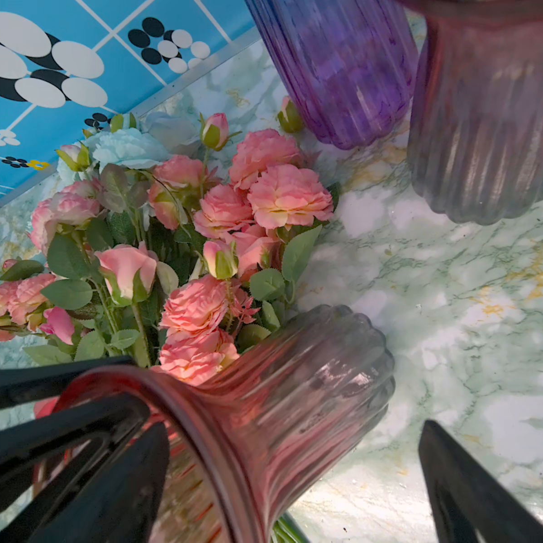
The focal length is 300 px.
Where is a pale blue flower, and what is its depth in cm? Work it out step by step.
Position in the image: (128, 148)
Edge pixels: (131, 128), (131, 168)
Size in pixels = 168 − 128 = 40 px
Physical size ≈ 3.6 cm
Depth = focal length × physical size ÷ size in pixels = 300 × 3.6 ÷ 40 = 27.0 cm
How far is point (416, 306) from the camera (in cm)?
26.0
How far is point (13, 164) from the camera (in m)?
0.574
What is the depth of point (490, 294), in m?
0.237
